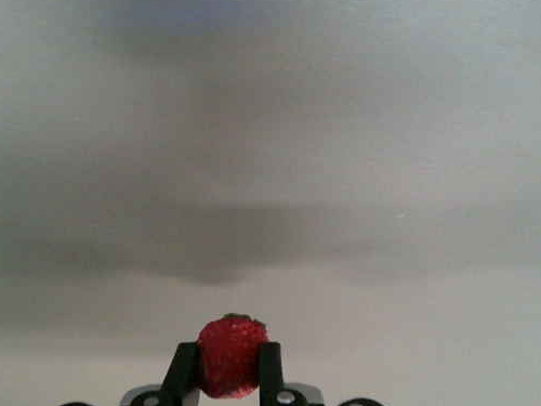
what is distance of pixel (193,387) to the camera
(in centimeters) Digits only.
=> 14.3
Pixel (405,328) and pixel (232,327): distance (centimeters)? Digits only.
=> 14.2
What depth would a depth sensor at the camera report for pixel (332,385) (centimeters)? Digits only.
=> 28.3
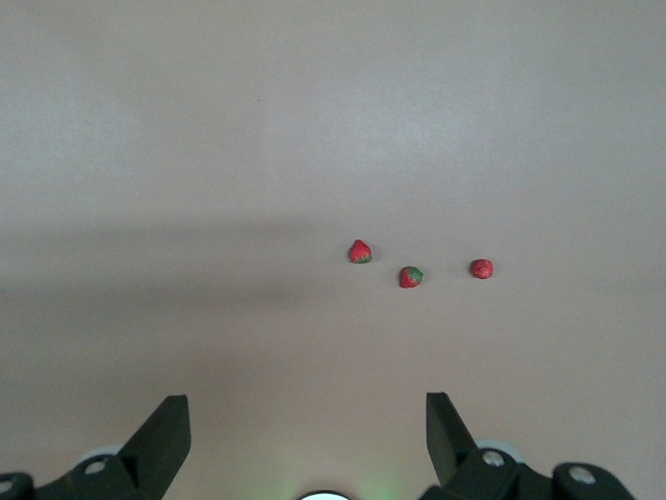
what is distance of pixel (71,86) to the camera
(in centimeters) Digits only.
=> 58.3
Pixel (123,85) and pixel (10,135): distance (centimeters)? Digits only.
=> 19.0
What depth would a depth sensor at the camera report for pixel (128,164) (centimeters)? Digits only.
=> 60.5
